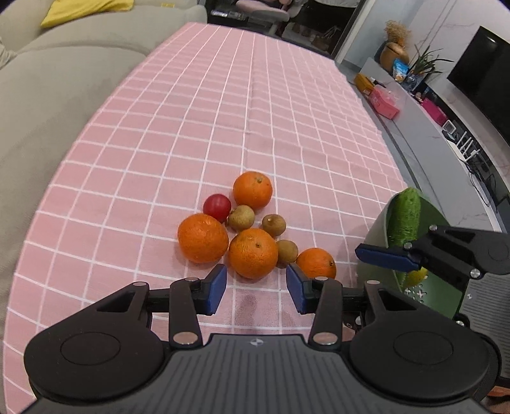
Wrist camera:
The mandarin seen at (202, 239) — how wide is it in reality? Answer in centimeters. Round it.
Around 4 cm across.
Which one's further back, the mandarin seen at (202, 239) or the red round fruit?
The red round fruit, by depth.
